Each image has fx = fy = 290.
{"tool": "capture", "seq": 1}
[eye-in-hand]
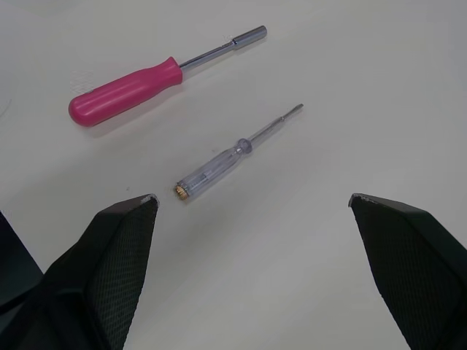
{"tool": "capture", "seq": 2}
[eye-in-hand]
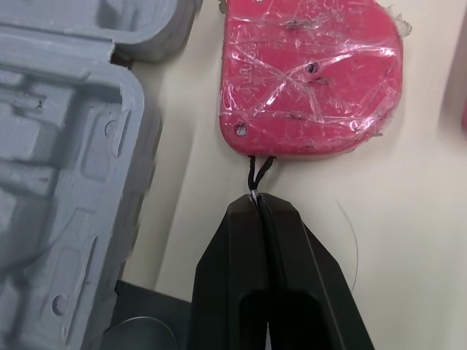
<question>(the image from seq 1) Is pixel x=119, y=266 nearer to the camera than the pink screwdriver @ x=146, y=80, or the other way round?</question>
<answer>pixel x=119, y=266</answer>
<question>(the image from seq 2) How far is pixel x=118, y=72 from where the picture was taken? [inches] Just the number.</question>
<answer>3.7</answer>
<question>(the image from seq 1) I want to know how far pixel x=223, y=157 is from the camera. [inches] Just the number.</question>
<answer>9.4</answer>
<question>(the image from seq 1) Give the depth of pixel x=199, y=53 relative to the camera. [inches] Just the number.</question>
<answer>10.0</answer>
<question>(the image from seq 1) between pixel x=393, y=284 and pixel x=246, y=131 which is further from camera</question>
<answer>pixel x=246, y=131</answer>
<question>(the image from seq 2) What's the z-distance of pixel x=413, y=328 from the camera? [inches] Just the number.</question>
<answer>3.8</answer>
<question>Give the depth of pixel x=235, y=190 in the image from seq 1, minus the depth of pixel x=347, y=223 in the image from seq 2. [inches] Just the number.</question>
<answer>5.3</answer>
